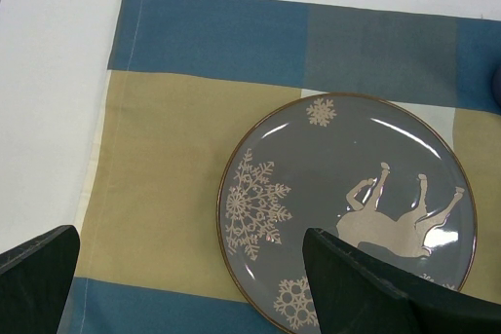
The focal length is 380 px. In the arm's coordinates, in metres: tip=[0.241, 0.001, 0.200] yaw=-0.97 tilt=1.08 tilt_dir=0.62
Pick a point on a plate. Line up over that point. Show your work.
Plate: at (350, 166)
Where the gripper would land: (204, 253)
Error right in the image ≈ 0.127 m
Error up in the image ≈ 0.075 m
Image right, in the arm's axes = (cos(yaw), sin(yaw)) = (cos(-0.97), sin(-0.97)) = (0.565, -0.825)
Image up, in the arm's axes = (-sin(yaw), cos(yaw)) = (0.825, 0.565)
Move = error right × image right + error up × image up = 0.127 × (0.565, -0.825) + 0.075 × (0.825, 0.565) = (0.134, -0.062) m
Target = tip + move = (0.241, 0.001) + (0.134, -0.062) = (0.375, -0.061) m
Length of the move = √(0.134² + (-0.062)²) = 0.148 m
Lined up to begin with (within 0.02 m)? 0.148 ≥ 0.02, so no
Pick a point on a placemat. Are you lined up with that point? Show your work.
Placemat: at (160, 321)
Where the gripper would land: (204, 253)
Error right in the image ≈ -0.037 m
Error up in the image ≈ -0.057 m
Image right, in the arm's axes = (cos(yaw), sin(yaw)) = (cos(-0.97), sin(-0.97)) = (0.565, -0.825)
Image up, in the arm's axes = (-sin(yaw), cos(yaw)) = (0.825, 0.565)
Move = error right × image right + error up × image up = -0.037 × (0.565, -0.825) + (-0.057) × (0.825, 0.565) = (-0.068, -0.002) m
Target = tip + move = (0.241, 0.001) + (-0.068, -0.002) = (0.173, -0.001) m
Length of the move = √((-0.068)² + (-0.002)²) = 0.068 m
Lined up (within 0.02 m)? 0.068 ≥ 0.02, so no
